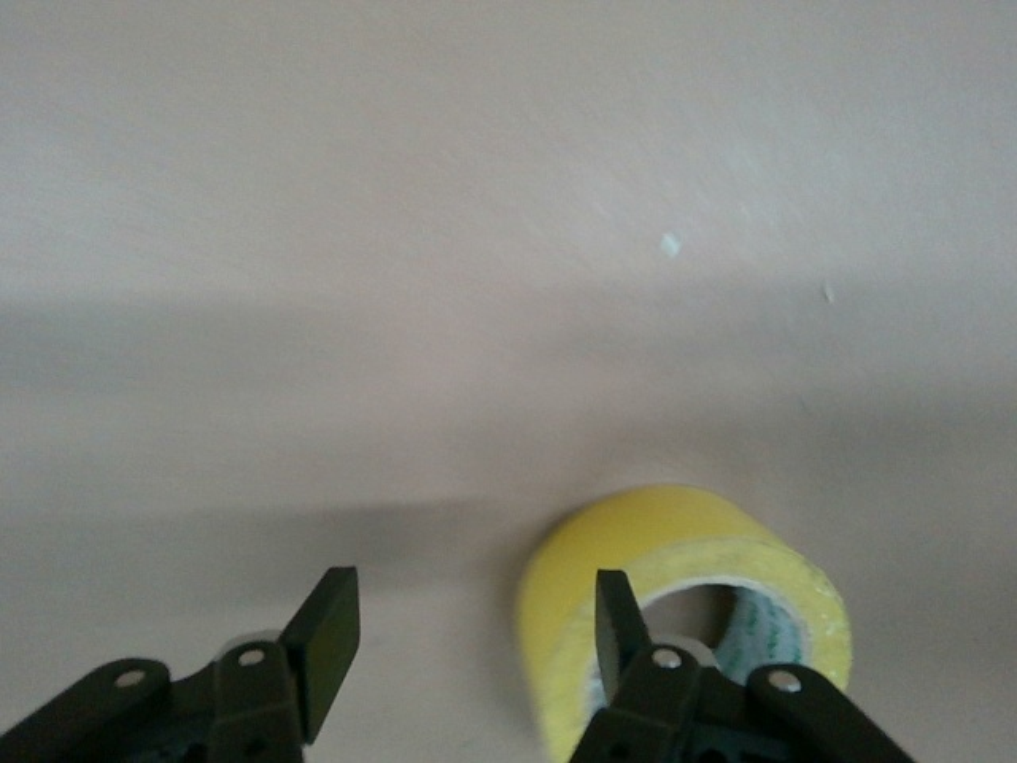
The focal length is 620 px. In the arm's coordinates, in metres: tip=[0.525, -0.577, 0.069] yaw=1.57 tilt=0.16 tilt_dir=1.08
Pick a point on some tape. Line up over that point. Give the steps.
Tape: pixel (676, 536)
Where the gripper would land: (460, 526)
Offset right in the picture ≈ 0.064 m
Offset up in the picture ≈ 0.011 m
Picture right, in the arm's axes = (cos(yaw), sin(yaw)) = (cos(1.57), sin(1.57)) = (0.001, 1.000)
Picture up, in the arm's axes = (-sin(yaw), cos(yaw)) = (-1.000, 0.001)
Move = offset right · picture right + offset up · picture up = 0.064 · (0.001, 1.000) + 0.011 · (-1.000, 0.001) = (-0.011, 0.064) m
Goal = tip + move = (0.525, -0.577) + (-0.011, 0.064) = (0.514, -0.513) m
Distance to move = √((-0.011)² + 0.064²) = 0.065 m
Lined up before the move (within 0.02 m)? 0.065 ≥ 0.02, so no
